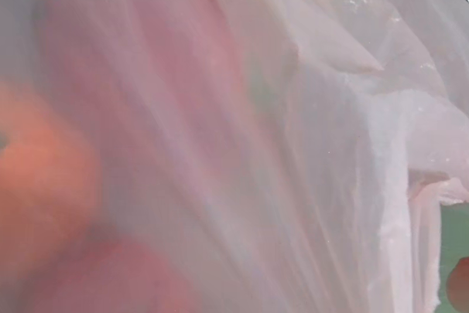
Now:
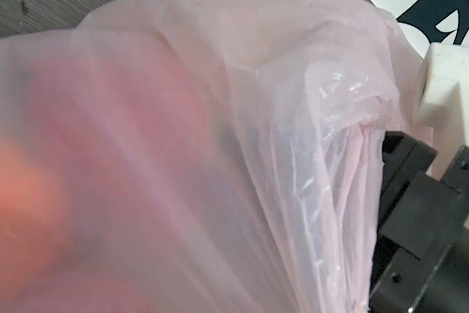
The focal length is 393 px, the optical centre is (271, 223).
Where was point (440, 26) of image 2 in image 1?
out of view
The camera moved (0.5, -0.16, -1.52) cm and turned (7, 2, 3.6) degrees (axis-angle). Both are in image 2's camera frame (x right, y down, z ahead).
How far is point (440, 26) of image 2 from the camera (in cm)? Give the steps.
In image 1: out of view, so can't triangulate
Estimated depth ≈ 62.7 cm
